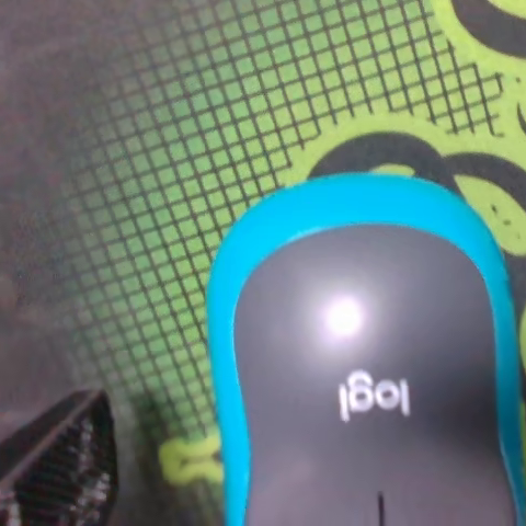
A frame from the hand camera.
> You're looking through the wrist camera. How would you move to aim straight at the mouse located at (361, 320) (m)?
0.002 to the left, then 0.026 up
